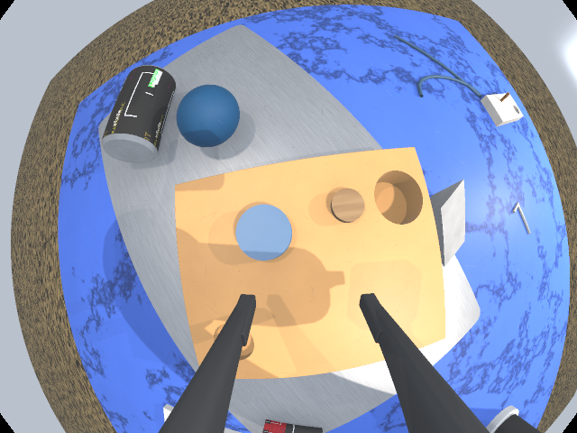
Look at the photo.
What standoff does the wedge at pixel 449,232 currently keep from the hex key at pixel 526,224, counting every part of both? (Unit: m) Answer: 0.116 m.
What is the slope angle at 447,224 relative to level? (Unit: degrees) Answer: 40°.
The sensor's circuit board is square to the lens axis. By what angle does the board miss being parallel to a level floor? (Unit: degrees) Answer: 10°.
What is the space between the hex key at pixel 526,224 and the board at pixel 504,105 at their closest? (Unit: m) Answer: 0.123 m.
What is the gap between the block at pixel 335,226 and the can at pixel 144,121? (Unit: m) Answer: 0.076 m.
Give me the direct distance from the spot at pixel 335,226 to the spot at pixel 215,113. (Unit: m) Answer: 0.141 m.
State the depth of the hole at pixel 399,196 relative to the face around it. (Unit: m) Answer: 0.030 m.
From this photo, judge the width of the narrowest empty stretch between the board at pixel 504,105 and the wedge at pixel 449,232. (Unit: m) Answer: 0.206 m.
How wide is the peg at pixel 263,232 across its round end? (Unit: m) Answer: 0.038 m.
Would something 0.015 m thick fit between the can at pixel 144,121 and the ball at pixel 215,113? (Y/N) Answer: Y.
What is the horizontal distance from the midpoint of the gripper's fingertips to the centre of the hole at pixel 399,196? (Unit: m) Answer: 0.098 m.
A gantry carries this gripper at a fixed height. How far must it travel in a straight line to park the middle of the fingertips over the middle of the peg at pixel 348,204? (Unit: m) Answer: 0.066 m.
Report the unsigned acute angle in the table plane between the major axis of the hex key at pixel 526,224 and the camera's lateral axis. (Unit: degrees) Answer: 55°.
